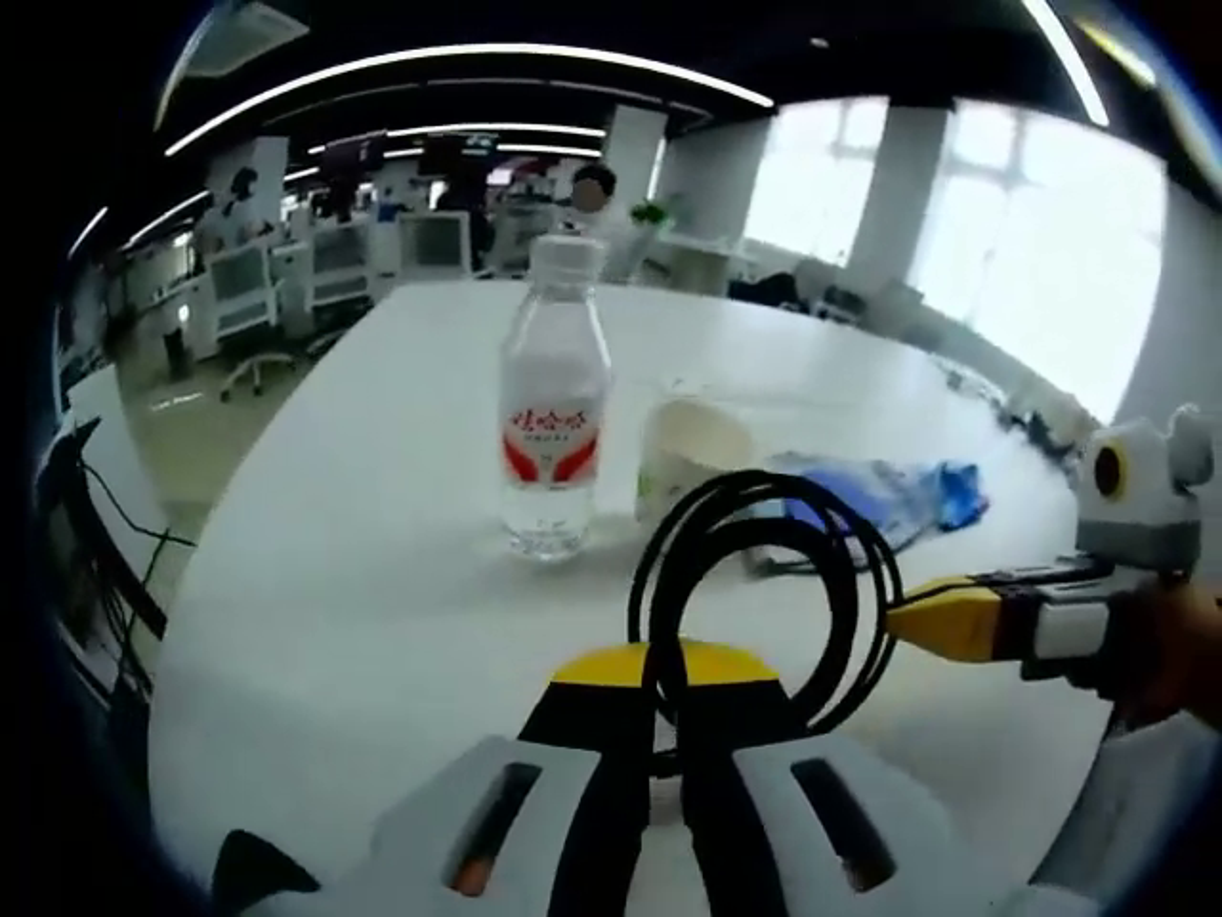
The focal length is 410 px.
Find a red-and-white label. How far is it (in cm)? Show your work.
Pixel: (548, 440)
Opposite edges: (501, 444), (596, 444)
Apparent size = 596 - 501 = 95 px
True size ≈ 4.6 cm
Distance from the camera = focal length × true size / apparent size = 410 × 4.6 / 95 = 19.9 cm
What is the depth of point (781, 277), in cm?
234.5
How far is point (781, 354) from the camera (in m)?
0.692
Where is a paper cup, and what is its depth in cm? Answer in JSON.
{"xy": [697, 444], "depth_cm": 25.5}
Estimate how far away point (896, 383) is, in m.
0.757
